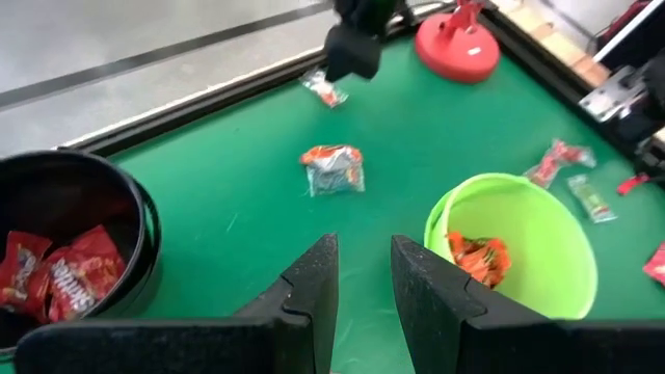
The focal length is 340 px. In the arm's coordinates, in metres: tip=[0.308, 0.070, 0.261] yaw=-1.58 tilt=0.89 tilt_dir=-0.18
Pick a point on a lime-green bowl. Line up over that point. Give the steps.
Lime-green bowl: at (497, 207)
Spot straight below the gripper: (290, 340)
Offset right in the image ≈ 0.207 m
Offset up in the image ≈ 0.129 m
Image right, in the arm's axes = (cos(yaw), sin(yaw)) = (cos(-1.58), sin(-1.58)) = (-0.009, -1.000)
Image up, in the arm's axes = (-sin(yaw), cos(yaw)) = (1.000, -0.009)
Move = offset right × image right + offset up × image up = 0.207 × (-0.009, -1.000) + 0.129 × (1.000, -0.009) = (0.127, -0.208) m
Target = tip + move = (0.308, 0.070) + (0.127, -0.208) = (0.435, -0.138) m
Distance to move = √(0.127² + (-0.208)²) = 0.244 m
Lined up before moving (within 0.02 m)? 0.244 ≥ 0.02, so no
